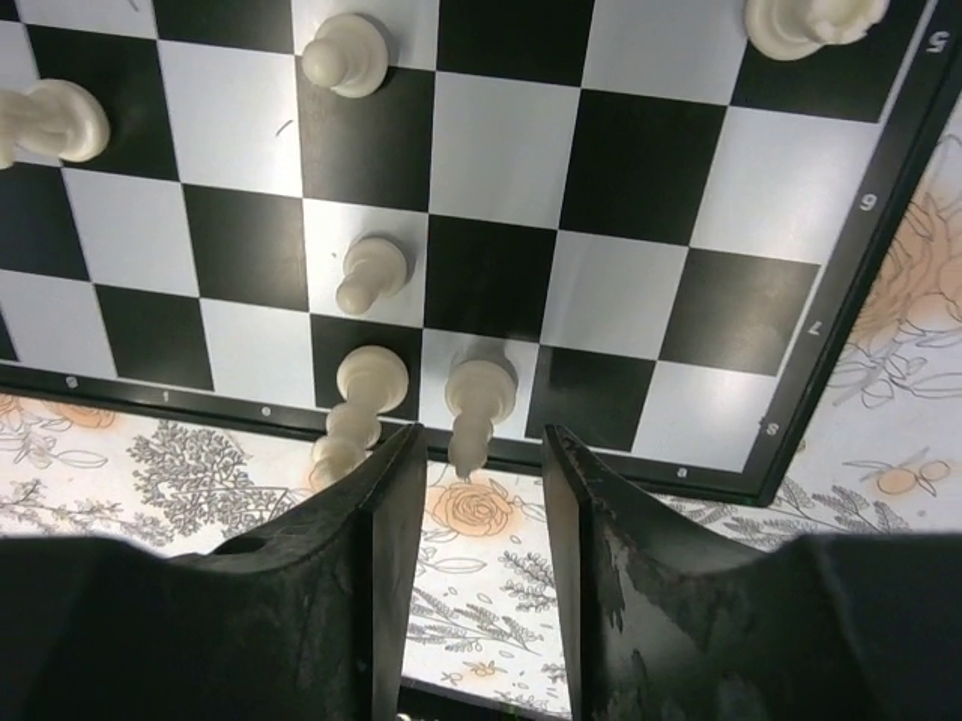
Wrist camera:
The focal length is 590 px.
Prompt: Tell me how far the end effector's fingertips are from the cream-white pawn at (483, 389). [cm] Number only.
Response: 1.6

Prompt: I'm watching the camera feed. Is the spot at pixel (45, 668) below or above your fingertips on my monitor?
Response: Below

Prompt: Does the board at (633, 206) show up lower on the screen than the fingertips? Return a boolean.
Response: False

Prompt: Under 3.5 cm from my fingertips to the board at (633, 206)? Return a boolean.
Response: False

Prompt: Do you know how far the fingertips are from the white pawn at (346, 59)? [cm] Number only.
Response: 9.0

